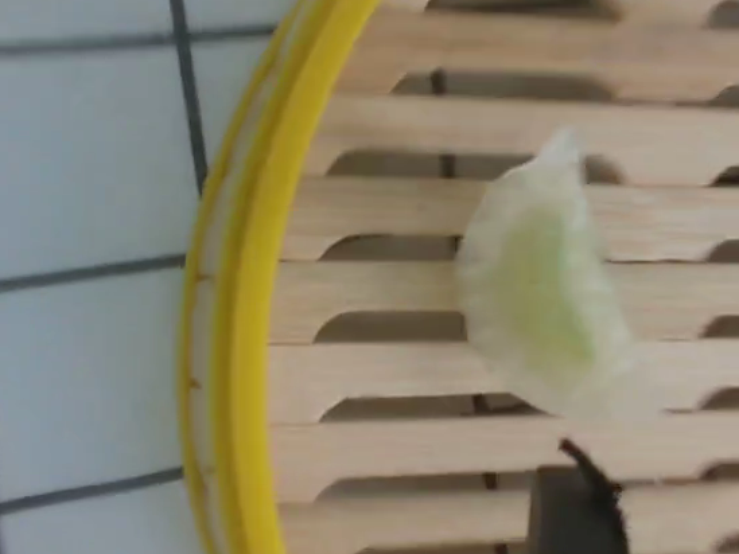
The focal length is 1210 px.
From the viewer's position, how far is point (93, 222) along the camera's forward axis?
22.1 centimetres

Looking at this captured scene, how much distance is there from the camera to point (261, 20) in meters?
0.22

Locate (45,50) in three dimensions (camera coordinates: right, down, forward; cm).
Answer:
(-5.8, -4.0, 21.6)

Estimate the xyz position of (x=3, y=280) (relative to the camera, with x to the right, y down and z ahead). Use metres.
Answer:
(-0.065, 0.001, 0.218)

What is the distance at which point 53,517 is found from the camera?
0.23 meters

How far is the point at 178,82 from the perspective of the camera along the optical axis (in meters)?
0.22

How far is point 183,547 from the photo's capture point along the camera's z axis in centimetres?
23.2

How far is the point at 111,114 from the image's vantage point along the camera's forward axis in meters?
0.22

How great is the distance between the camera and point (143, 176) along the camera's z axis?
0.22m

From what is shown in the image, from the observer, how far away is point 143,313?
0.23 m

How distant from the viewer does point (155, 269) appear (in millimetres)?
225
